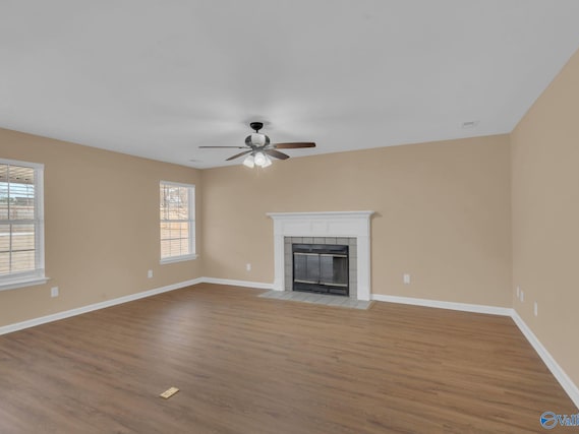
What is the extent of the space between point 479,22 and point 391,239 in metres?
3.45

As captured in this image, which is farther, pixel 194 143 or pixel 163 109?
pixel 194 143

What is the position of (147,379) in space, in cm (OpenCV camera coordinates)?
(-120, 137, 255)

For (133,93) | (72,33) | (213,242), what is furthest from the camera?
(213,242)

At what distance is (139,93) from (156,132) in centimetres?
125

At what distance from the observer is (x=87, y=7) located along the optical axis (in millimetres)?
1628

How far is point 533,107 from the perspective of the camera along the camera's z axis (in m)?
3.20

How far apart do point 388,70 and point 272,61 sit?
2.97ft

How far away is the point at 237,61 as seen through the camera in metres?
2.23

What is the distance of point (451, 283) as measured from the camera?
4581mm

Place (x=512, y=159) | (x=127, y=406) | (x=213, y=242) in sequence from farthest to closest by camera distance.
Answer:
(x=213, y=242) > (x=512, y=159) > (x=127, y=406)

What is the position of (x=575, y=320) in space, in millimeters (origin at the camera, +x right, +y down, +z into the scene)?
(2022, 736, 2284)

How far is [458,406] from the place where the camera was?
7.42 ft

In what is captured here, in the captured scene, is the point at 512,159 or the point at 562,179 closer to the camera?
the point at 562,179

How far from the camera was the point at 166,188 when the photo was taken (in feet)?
19.5

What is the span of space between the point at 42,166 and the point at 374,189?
15.7 feet

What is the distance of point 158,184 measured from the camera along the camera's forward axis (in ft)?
18.5

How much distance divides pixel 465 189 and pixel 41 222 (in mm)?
5811

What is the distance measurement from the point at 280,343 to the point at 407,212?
9.24 ft

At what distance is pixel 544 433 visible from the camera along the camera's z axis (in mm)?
1986

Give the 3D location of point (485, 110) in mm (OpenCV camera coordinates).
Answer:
(2054, -1122, 3341)

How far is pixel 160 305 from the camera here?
4.79 metres
